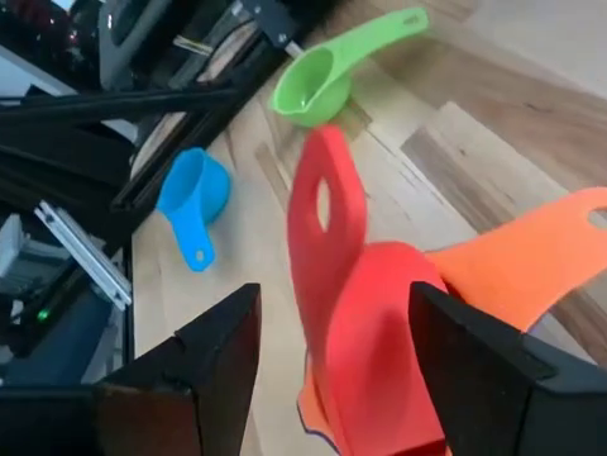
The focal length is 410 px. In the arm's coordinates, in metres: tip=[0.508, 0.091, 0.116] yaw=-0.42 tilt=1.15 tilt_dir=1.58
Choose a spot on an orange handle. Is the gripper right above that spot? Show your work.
Orange handle: at (511, 271)
Where the gripper would land: (392, 327)
Offset right in the image ≈ 0.030 m
Offset up in the image ≈ 0.022 m
Image right, in the arm's axes = (cos(yaw), sin(yaw)) = (cos(-0.42), sin(-0.42)) = (0.913, -0.408)
Image up, in the arm's axes = (-sin(yaw), cos(yaw)) = (0.408, 0.913)
Move = offset right * image right + offset up * image up = 0.030 * (0.913, -0.408) + 0.022 * (0.408, 0.913) = (0.036, 0.008) m
Target = tip + move = (0.508, 0.091) + (0.036, 0.008) = (0.544, 0.099) m
Distance to move = sqrt(0.036^2 + 0.008^2) = 0.037 m
Lined up (within 0.02 m)? 0.037 >= 0.02, so no
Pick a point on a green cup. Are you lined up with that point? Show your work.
Green cup: at (300, 86)
Where the gripper would land: (392, 327)
Offset right in the image ≈ -0.090 m
Offset up in the image ≈ 0.260 m
Image right, in the arm's axes = (cos(yaw), sin(yaw)) = (cos(-0.42), sin(-0.42)) = (0.913, -0.408)
Image up, in the arm's axes = (-sin(yaw), cos(yaw)) = (0.408, 0.913)
Move = offset right * image right + offset up * image up = -0.090 * (0.913, -0.408) + 0.260 * (0.408, 0.913) = (0.024, 0.274) m
Target = tip + move = (0.508, 0.091) + (0.024, 0.274) = (0.532, 0.365) m
Distance to move = sqrt(0.024^2 + 0.274^2) = 0.275 m
Lined up (within 0.02 m)? 0.275 >= 0.02, so no
